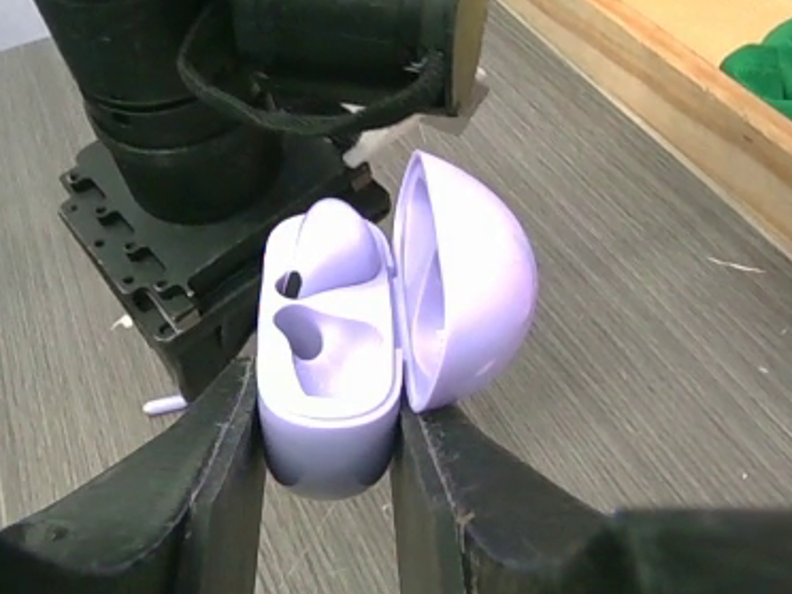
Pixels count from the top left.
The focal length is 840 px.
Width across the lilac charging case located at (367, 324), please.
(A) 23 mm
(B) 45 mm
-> (B) 45 mm
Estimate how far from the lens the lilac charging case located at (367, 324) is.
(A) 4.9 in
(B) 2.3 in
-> (A) 4.9 in
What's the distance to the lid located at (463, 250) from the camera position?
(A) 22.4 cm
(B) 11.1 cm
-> (B) 11.1 cm
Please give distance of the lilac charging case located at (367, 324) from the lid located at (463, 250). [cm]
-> 2.0 cm
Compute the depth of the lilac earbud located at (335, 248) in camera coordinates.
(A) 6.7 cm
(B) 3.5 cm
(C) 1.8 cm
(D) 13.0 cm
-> (D) 13.0 cm
